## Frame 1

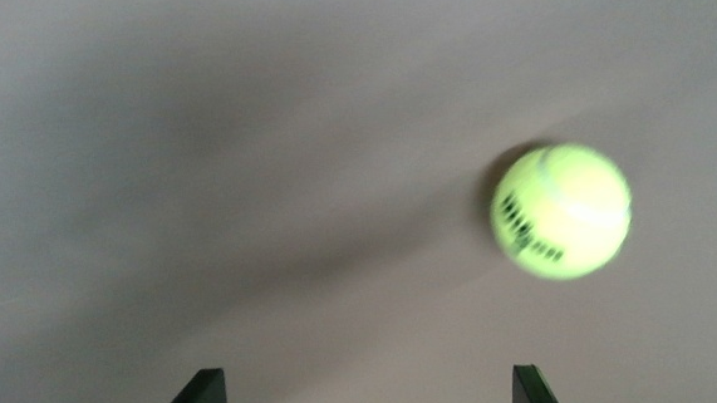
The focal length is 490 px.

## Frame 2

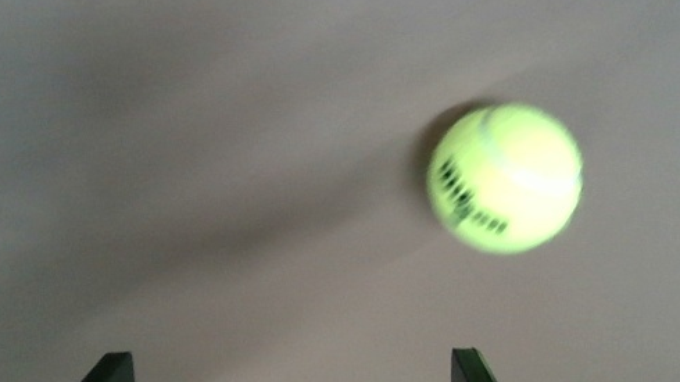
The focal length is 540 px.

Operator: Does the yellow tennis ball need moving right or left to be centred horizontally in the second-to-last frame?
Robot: Left
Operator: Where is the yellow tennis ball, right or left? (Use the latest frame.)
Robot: Right
